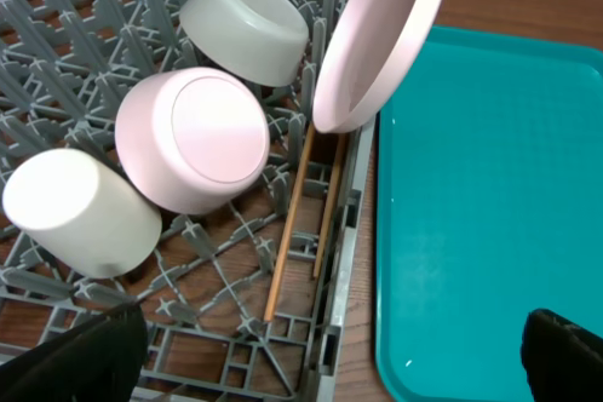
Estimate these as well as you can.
What gripper opening do I need for the white cup (mm)?
64 mm
What does the white cup measure lengthwise (mm)?
104 mm
Say which is more distant from the camera: the pink bowl or the white cup.
the pink bowl
